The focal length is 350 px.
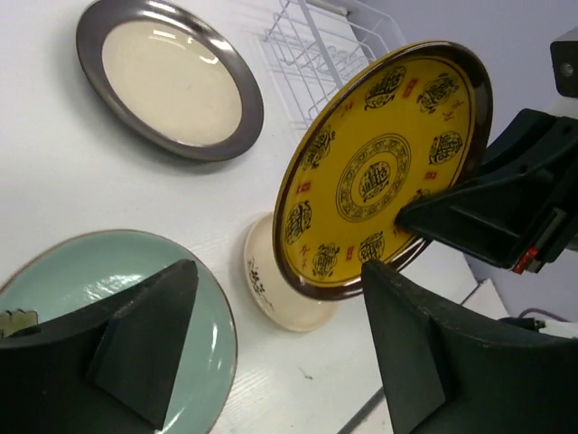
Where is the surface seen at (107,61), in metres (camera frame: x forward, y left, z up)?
(0.373, 0.196, 0.171)

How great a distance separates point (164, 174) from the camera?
14.98 inches

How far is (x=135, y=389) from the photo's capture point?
9.3cm

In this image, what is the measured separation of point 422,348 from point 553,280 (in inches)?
33.31

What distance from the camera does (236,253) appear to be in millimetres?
403

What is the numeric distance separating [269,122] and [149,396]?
467mm

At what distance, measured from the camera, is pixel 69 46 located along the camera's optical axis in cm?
36.5

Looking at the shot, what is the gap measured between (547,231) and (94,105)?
41.0cm

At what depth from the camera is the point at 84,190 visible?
0.32 m

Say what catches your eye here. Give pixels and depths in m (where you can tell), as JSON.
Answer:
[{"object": "amber plate", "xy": [384, 168], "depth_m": 0.202}, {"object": "rack", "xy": [325, 41]}]

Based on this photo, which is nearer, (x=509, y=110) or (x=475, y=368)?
(x=475, y=368)

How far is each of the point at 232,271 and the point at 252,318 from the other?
5.5 centimetres

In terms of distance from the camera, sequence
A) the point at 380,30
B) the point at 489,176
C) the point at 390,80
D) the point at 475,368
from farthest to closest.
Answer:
the point at 380,30, the point at 489,176, the point at 390,80, the point at 475,368

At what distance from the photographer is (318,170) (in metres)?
0.17

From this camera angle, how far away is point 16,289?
25.2cm

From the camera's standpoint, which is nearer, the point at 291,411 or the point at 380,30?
the point at 291,411

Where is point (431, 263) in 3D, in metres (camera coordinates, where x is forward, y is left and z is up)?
(0.677, -0.268, -0.080)

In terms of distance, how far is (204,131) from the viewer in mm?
424
